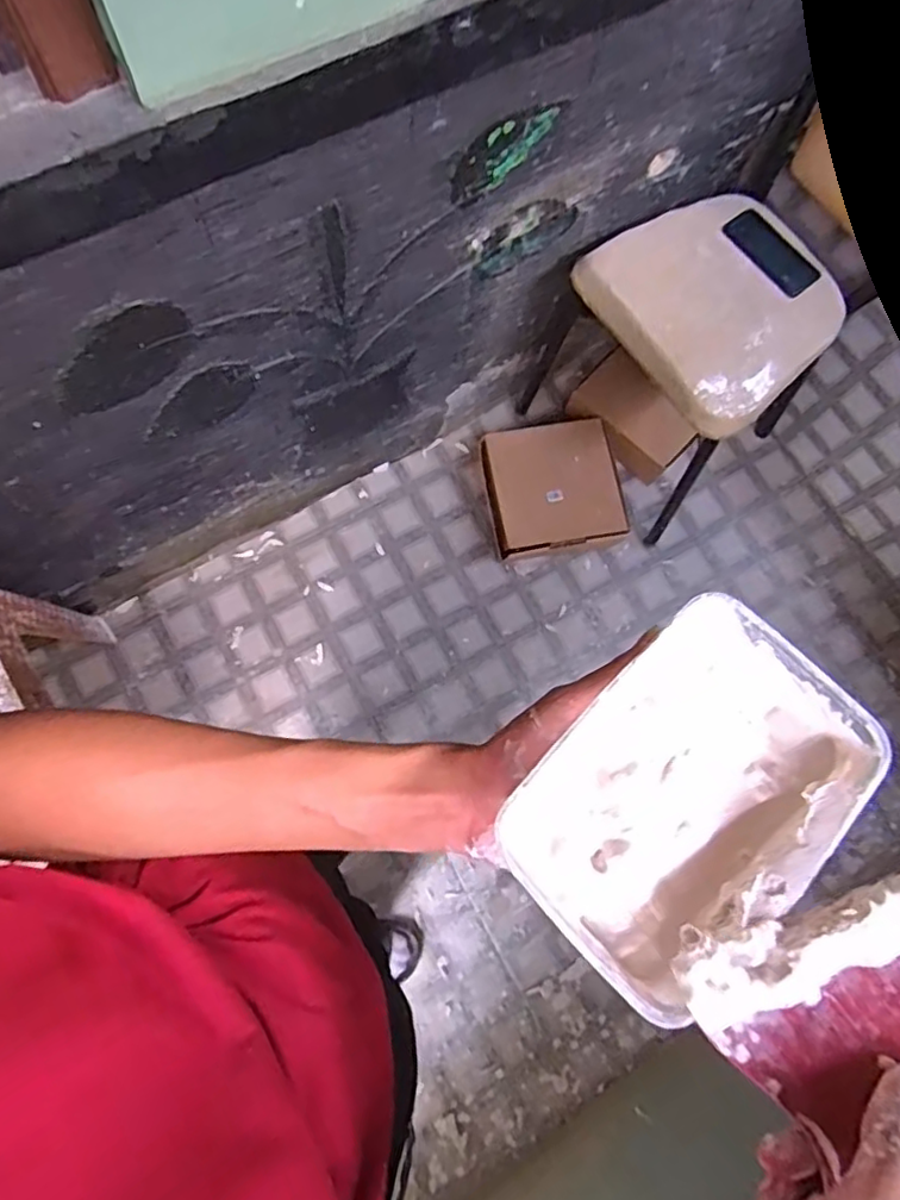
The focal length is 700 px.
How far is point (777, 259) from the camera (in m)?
1.082
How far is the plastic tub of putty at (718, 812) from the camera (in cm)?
32.5
